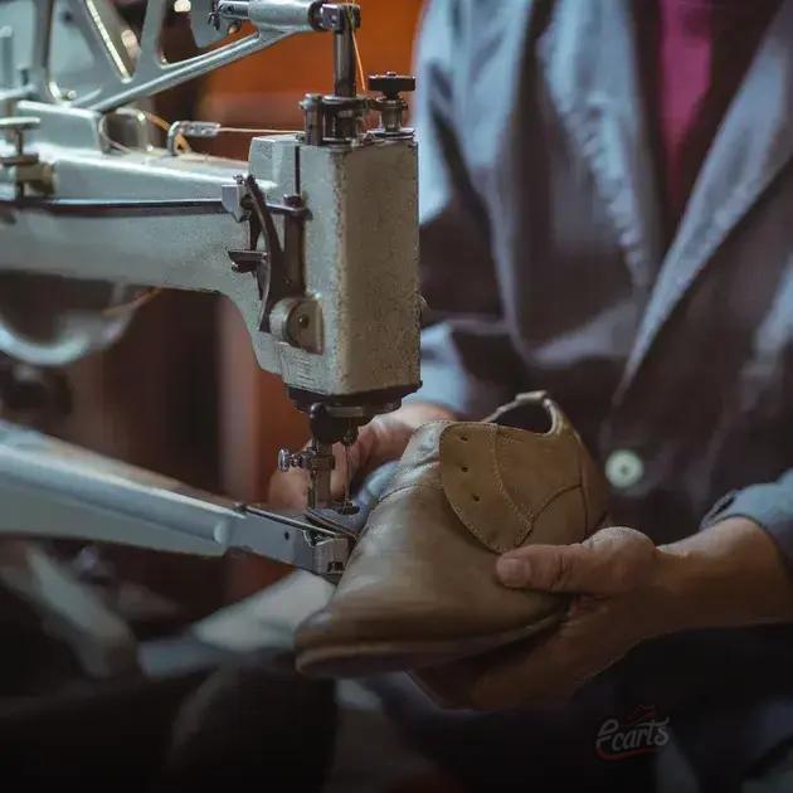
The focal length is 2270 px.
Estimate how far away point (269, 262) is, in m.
1.402
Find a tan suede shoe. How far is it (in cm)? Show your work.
Pixel: (455, 546)
Edge pixels: (321, 675), (573, 431)
Size in pixels = sqrt((573 - 321)^2 + (675 - 431)^2) = 351 px
Physical size ≈ 22.0 cm
Distance from the camera = focal length * physical size / size in pixels = 2270 * 22.0 / 351 = 142.3 cm
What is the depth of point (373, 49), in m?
1.647
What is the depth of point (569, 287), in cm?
175.8
